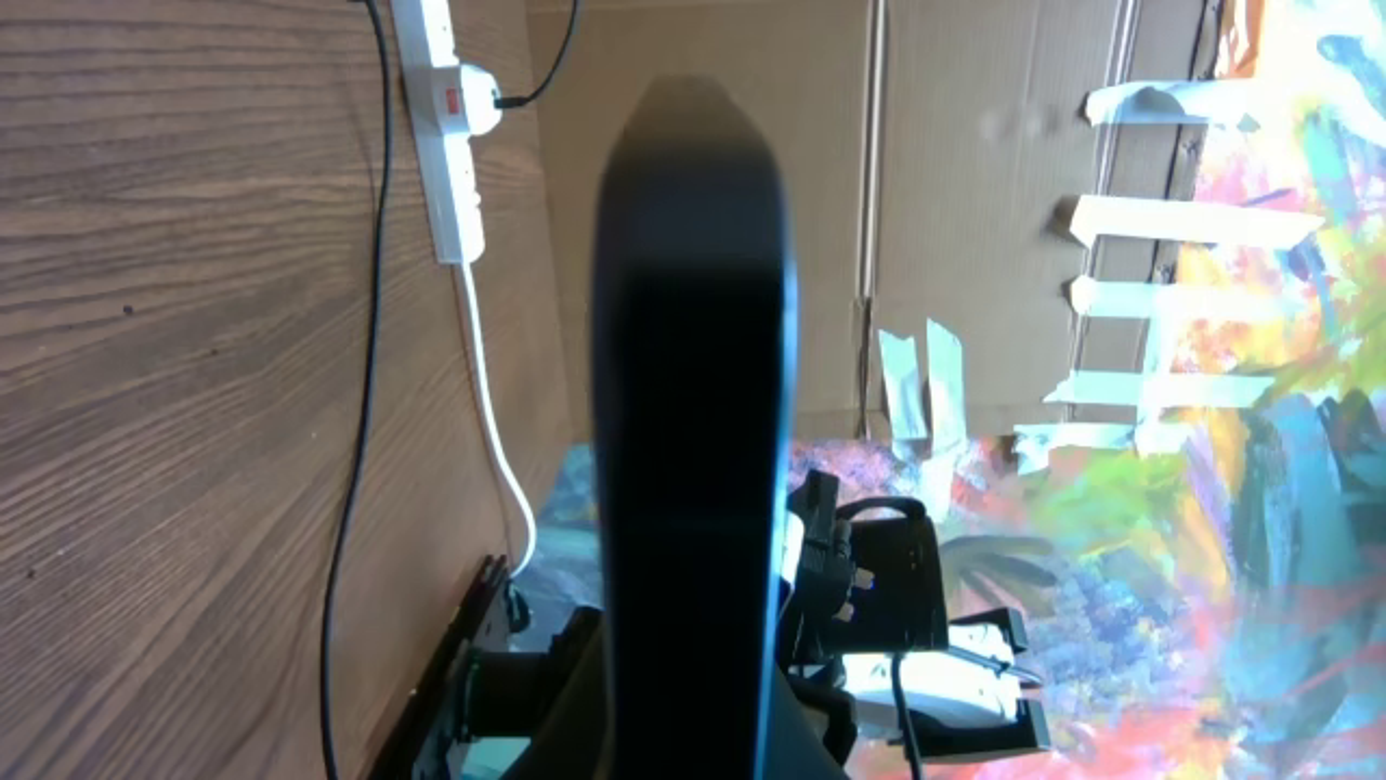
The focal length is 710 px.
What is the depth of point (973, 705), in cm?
44.2
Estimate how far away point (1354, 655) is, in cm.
120.7
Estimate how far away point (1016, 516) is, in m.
1.129
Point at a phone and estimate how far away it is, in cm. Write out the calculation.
Pixel: (691, 412)
Edge pixels: (594, 430), (787, 430)
Apparent span = 787 − 594 = 193 px
Physical span ≈ 1.4 cm
Distance from the camera = focal length × physical span ÷ apparent span = 710 × 1.4 ÷ 193 = 5.2 cm
